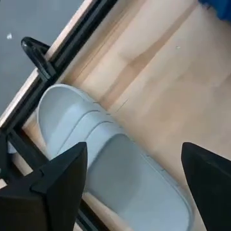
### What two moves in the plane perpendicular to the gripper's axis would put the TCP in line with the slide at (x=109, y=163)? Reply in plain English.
The lateral and vertical move bringing the gripper in line with the slide at (x=109, y=163) is 2.5 cm to the left and 9.8 cm down.

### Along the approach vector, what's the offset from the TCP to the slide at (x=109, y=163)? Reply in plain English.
The forward offset of the slide at (x=109, y=163) from the gripper's fingertips along the approach axis is 14.4 cm.

